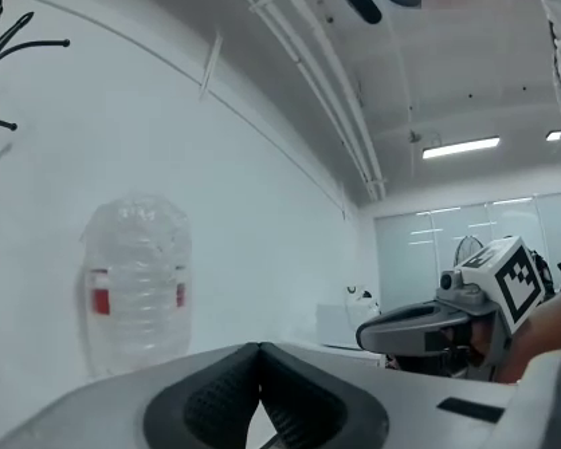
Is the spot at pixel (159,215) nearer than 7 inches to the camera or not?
No.
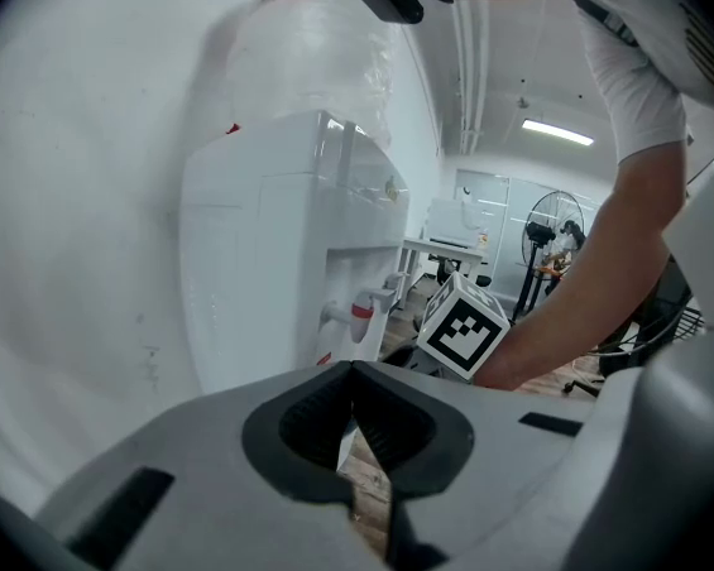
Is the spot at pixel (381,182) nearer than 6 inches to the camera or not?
No.
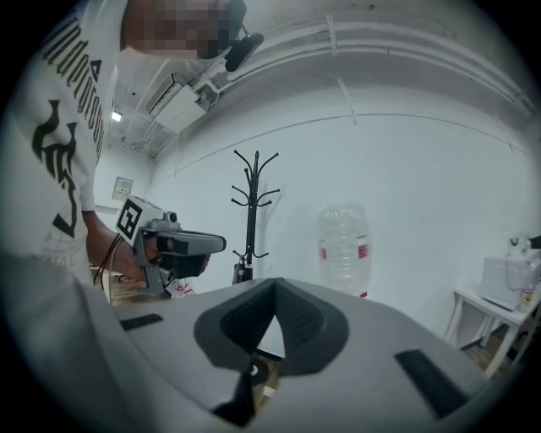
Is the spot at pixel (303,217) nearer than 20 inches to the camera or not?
No.
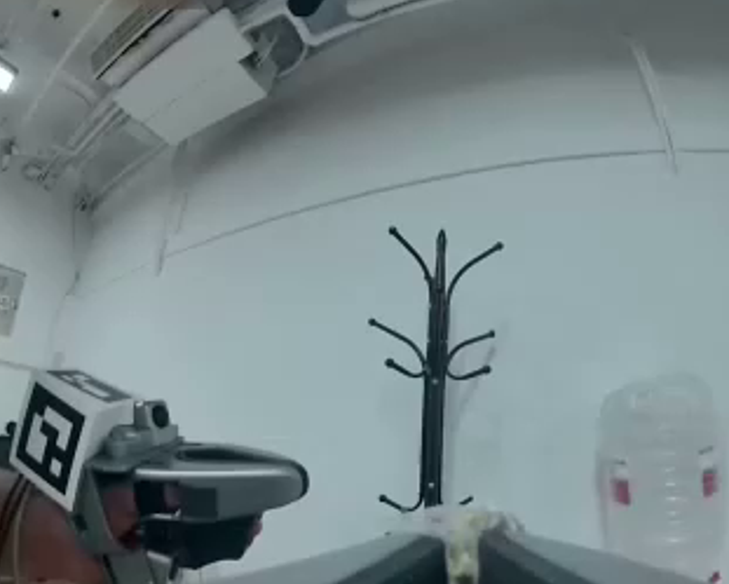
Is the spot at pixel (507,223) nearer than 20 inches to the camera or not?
No.
